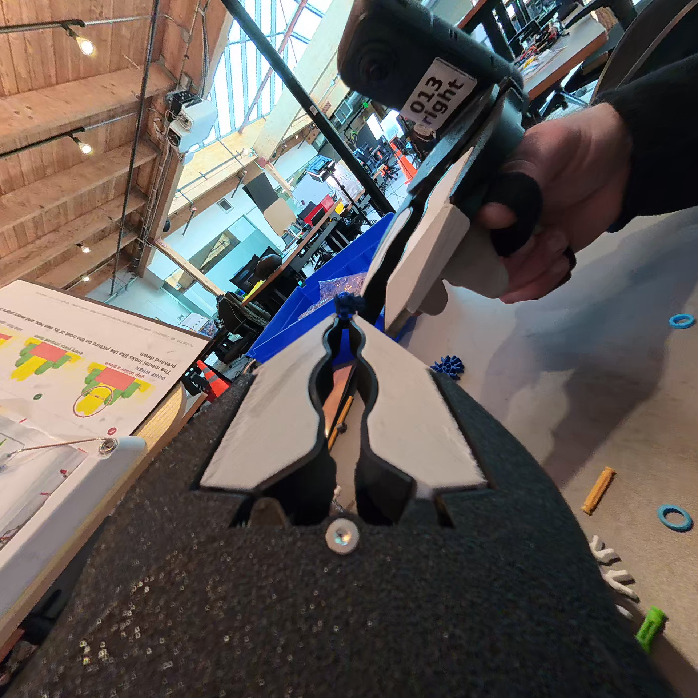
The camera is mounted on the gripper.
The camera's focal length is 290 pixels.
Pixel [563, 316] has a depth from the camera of 23 centimeters.
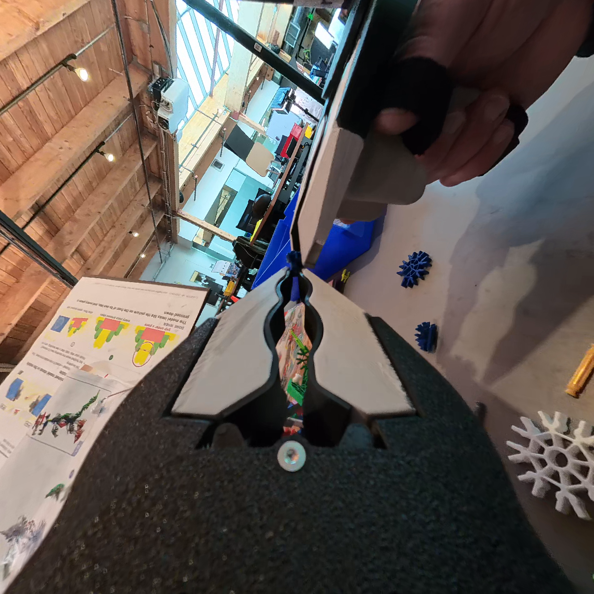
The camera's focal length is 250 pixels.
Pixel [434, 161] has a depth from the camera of 15 centimeters.
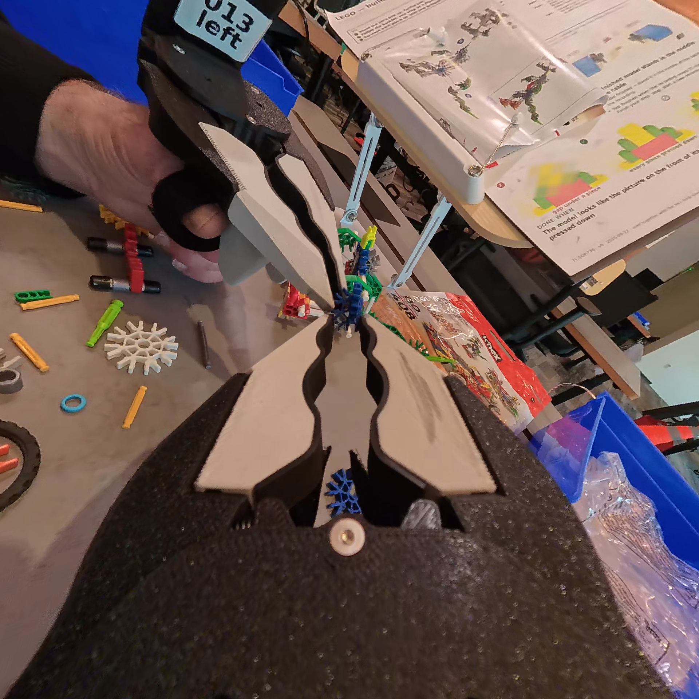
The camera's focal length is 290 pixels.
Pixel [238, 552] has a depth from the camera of 5 centimeters.
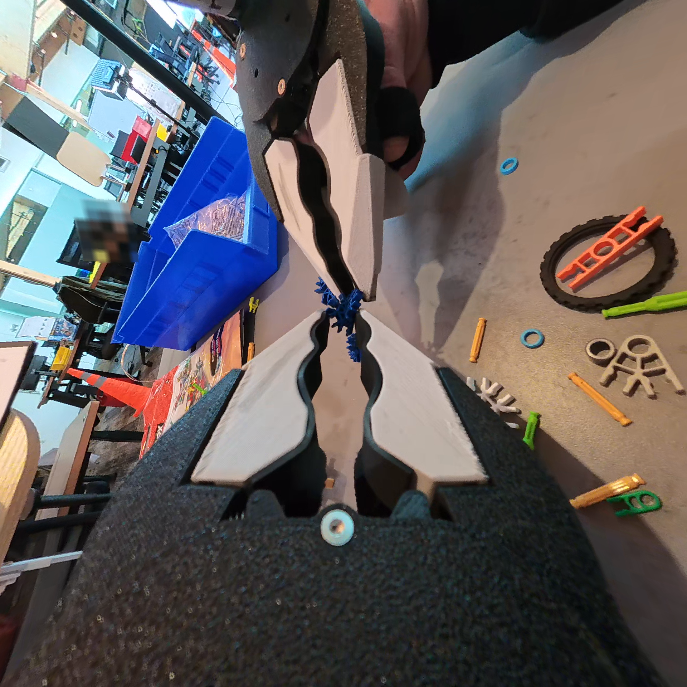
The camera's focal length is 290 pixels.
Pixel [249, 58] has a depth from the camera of 15 centimeters.
